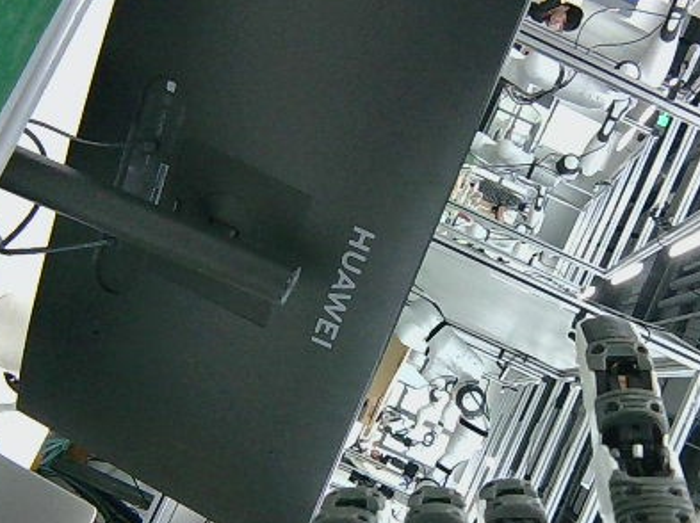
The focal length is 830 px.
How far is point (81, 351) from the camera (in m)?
0.768
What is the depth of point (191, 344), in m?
0.735
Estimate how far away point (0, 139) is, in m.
0.307
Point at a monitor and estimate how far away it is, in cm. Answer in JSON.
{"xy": [301, 59], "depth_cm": 66.4}
